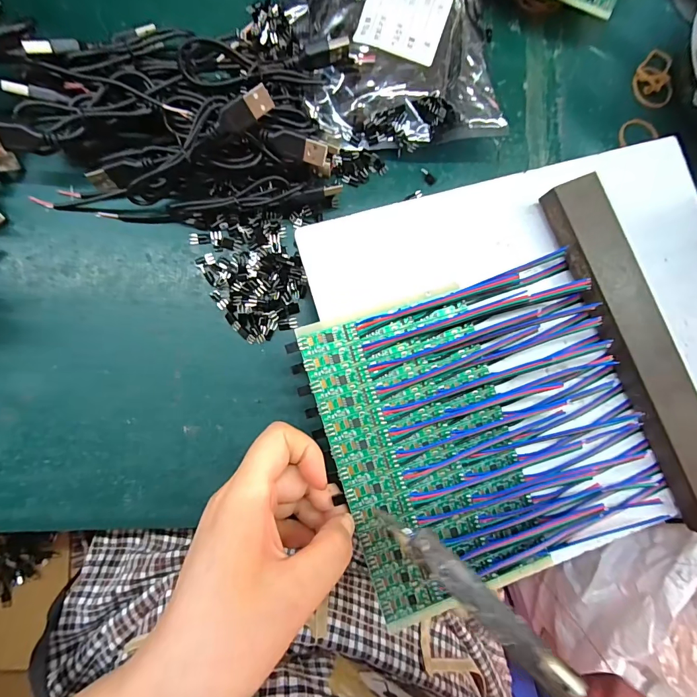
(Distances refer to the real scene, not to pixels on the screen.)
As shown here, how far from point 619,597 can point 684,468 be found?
0.484 m

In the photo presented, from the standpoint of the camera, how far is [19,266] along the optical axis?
0.229m

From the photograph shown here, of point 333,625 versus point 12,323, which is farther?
point 333,625

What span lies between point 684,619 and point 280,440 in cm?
84.4

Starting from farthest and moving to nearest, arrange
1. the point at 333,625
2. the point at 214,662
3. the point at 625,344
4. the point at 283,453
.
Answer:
the point at 333,625 > the point at 625,344 > the point at 283,453 > the point at 214,662

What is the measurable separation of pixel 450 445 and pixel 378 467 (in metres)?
0.042

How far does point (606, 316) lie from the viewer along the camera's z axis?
218mm

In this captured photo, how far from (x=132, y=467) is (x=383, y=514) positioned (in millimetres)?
147

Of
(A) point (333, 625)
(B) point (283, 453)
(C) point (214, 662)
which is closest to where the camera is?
(C) point (214, 662)

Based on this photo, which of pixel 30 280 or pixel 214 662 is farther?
pixel 30 280

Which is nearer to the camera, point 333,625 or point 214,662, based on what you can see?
point 214,662

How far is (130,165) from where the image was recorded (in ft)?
0.735

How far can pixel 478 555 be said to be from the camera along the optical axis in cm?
21.0

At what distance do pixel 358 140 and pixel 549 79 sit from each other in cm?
15.3

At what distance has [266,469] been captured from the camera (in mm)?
176

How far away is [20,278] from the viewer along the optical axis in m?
0.228

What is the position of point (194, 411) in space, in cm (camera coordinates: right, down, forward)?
(-9.3, 3.8, 23.3)

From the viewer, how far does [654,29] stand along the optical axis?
0.968ft

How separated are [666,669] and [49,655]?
0.764 m

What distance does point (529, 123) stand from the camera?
0.276 meters

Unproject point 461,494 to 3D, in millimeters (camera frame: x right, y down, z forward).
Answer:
(62, 80, 212)

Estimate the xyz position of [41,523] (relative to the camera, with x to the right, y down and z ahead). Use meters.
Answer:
(-0.172, 0.098, 0.217)

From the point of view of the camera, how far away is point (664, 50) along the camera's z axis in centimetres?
29.1
